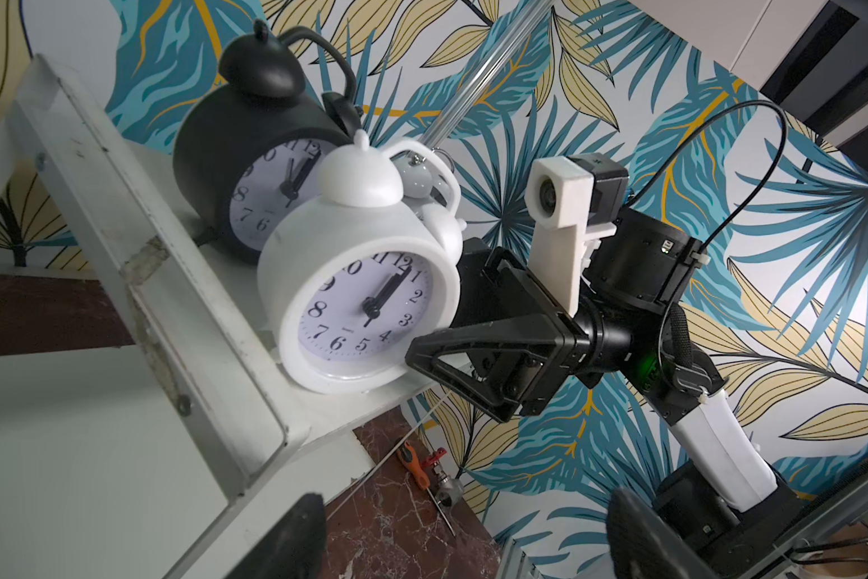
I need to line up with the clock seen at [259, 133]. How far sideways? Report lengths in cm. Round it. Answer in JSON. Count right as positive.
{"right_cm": -10}
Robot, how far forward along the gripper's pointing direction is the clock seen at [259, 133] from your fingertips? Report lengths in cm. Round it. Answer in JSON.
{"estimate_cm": 13}
